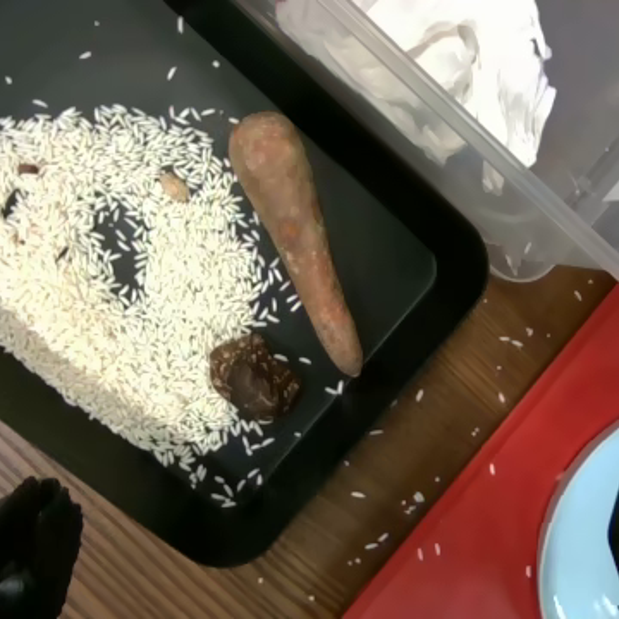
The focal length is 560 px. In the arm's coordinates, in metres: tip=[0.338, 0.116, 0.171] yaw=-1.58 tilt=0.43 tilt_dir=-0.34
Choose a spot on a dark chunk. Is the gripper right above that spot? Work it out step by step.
Dark chunk: pixel (253, 379)
Where the gripper would land: (289, 363)
Gap right in the image ≈ -0.016 m
Gap up in the image ≈ -0.004 m
Image right, in the arm's axes = (cos(yaw), sin(yaw)) = (cos(-1.58), sin(-1.58)) = (-0.009, -1.000)
Image up, in the arm's axes = (-sin(yaw), cos(yaw)) = (1.000, -0.009)
Move = gap right * image right + gap up * image up = -0.016 * (-0.009, -1.000) + (-0.004) * (1.000, -0.009) = (-0.004, 0.016) m
Target = tip + move = (0.338, 0.116) + (-0.004, 0.016) = (0.334, 0.132) m
Length of the move = sqrt((-0.004)^2 + 0.016^2) = 0.016 m
Lined up (within 0.02 m)? 0.016 < 0.02, so yes
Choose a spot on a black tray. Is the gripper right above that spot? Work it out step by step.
Black tray: pixel (406, 246)
Where the gripper would land: (289, 363)
Gap right in the image ≈ 0.057 m
Gap up in the image ≈ 0.058 m
Image right, in the arm's axes = (cos(yaw), sin(yaw)) = (cos(-1.58), sin(-1.58)) = (-0.009, -1.000)
Image up, in the arm's axes = (-sin(yaw), cos(yaw)) = (1.000, -0.009)
Move = gap right * image right + gap up * image up = 0.057 * (-0.009, -1.000) + 0.058 * (1.000, -0.009) = (0.057, -0.058) m
Target = tip + move = (0.338, 0.116) + (0.057, -0.058) = (0.395, 0.058) m
Length of the move = sqrt(0.057^2 + (-0.058)^2) = 0.081 m
Lined up (within 0.02 m)? 0.081 >= 0.02, so no
